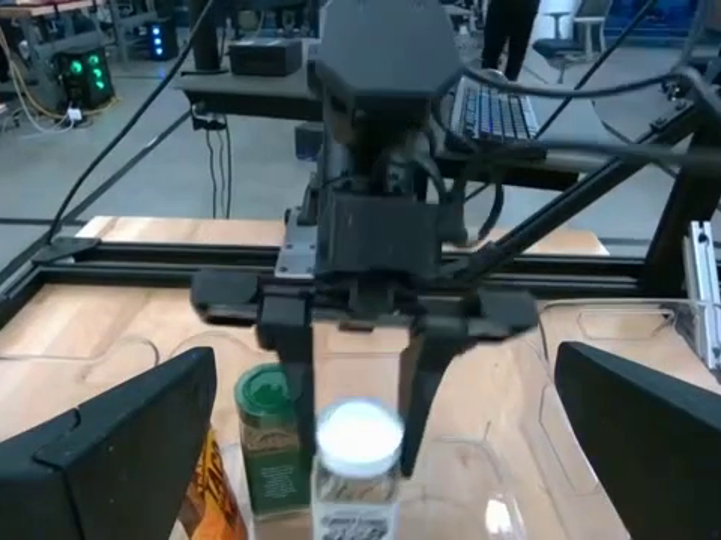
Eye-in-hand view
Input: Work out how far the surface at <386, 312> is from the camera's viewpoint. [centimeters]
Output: 26.2 cm
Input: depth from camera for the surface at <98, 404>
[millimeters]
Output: 74 mm
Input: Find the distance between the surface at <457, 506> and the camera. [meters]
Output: 0.347 m
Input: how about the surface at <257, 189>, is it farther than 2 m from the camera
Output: Yes
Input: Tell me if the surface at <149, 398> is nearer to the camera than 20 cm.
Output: Yes
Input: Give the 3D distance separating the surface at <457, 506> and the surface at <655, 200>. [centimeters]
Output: 302.8 cm
